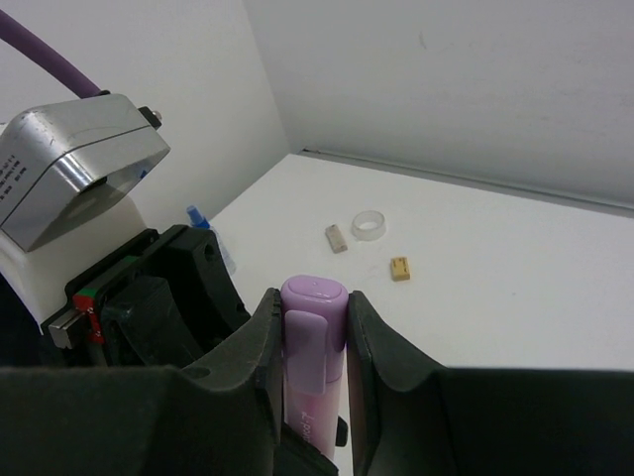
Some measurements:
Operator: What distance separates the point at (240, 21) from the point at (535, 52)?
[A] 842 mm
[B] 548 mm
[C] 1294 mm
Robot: [B] 548 mm
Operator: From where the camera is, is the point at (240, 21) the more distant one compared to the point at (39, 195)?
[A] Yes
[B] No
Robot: [A] Yes
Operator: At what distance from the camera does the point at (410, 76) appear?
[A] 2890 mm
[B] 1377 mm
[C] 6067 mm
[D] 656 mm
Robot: [D] 656 mm
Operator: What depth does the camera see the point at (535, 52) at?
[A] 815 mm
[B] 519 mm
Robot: [B] 519 mm
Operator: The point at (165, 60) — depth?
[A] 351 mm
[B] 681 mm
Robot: [B] 681 mm
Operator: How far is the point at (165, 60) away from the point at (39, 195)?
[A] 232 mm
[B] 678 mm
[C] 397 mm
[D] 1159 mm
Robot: [B] 678 mm
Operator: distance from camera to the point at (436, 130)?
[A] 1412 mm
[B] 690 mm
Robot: [B] 690 mm
